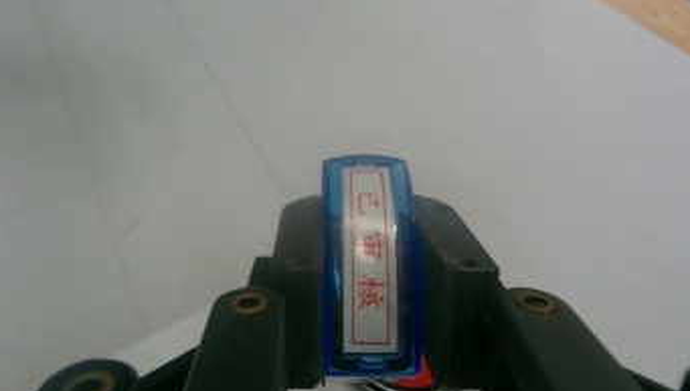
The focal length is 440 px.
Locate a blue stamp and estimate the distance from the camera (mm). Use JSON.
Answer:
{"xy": [369, 270], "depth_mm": 89}

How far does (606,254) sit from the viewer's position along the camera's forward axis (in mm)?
230

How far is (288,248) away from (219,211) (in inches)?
6.51

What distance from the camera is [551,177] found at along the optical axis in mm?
258

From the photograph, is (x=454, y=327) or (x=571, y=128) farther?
(x=571, y=128)

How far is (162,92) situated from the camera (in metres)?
0.289

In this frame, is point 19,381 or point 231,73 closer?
point 19,381

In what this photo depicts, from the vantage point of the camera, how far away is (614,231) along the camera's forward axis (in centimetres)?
23.8

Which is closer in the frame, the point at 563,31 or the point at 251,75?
the point at 251,75

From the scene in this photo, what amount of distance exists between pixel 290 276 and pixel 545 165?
0.228 m

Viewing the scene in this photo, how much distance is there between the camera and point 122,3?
13.46 inches

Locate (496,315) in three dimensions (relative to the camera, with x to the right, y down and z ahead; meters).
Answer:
(0.025, 0.020, 0.073)

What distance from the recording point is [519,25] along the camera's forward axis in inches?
13.31

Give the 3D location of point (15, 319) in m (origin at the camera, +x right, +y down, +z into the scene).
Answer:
(-0.158, 0.059, 0.200)

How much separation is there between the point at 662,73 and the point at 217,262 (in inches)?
12.53

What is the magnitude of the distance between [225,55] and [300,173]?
0.387ft

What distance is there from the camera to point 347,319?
0.285ft

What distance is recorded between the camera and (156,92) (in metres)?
0.288
